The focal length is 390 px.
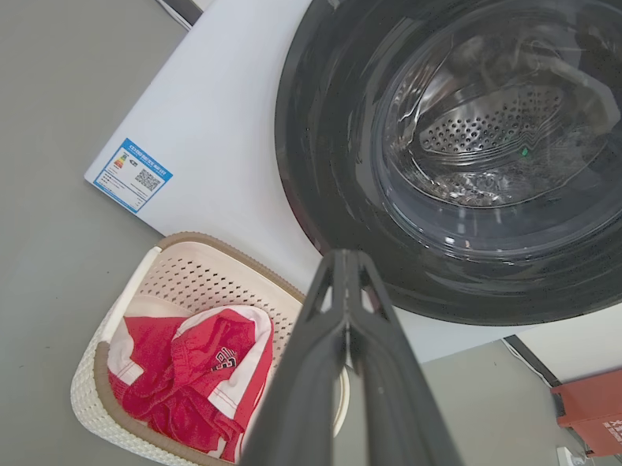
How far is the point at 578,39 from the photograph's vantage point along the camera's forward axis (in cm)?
33.7

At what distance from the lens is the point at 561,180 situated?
44.9cm

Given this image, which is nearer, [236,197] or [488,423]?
[236,197]

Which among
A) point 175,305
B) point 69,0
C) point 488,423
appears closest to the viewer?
point 175,305

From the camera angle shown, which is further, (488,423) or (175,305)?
(488,423)

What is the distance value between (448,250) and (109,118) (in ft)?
1.927

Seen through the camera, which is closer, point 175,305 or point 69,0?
point 175,305

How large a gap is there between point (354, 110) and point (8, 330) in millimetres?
448

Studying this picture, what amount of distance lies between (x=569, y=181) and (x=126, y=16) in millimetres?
885

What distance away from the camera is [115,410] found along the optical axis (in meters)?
0.342

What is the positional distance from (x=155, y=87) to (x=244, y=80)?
0.107 meters

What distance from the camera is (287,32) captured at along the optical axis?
36.6 cm

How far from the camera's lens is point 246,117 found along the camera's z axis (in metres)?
0.438

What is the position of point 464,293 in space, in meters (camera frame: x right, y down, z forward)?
(0.217, 0.086, 0.528)

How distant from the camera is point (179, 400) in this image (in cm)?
46.9

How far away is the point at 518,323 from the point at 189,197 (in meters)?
0.491

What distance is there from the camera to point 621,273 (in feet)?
1.424

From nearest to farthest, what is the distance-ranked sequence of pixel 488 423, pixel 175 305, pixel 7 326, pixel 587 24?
pixel 587 24 < pixel 7 326 < pixel 175 305 < pixel 488 423

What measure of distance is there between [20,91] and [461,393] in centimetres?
115.1

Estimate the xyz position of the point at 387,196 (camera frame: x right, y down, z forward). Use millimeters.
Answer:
(96, -46, 477)

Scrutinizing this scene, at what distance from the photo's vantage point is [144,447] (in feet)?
1.217

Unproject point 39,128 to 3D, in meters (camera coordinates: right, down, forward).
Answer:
(-0.388, -0.149, 0.583)

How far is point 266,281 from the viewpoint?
1.803 ft
